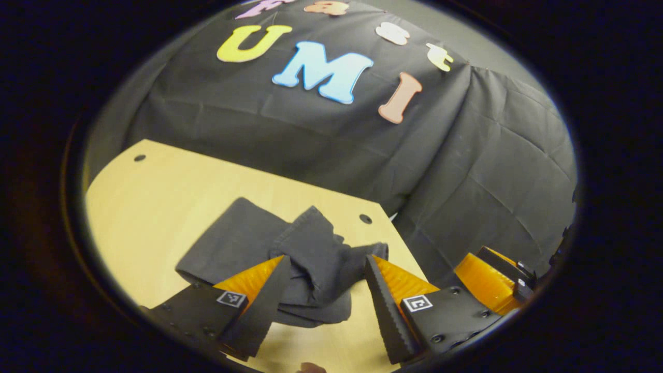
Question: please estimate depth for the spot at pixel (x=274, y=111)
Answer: roughly 656 millimetres

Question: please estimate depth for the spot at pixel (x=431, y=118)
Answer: roughly 775 millimetres

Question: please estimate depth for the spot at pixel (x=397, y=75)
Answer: roughly 627 millimetres

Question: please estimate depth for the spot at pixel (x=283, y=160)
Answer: roughly 800 millimetres

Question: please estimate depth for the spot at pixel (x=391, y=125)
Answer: roughly 784 millimetres

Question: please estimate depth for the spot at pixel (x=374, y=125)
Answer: roughly 776 millimetres

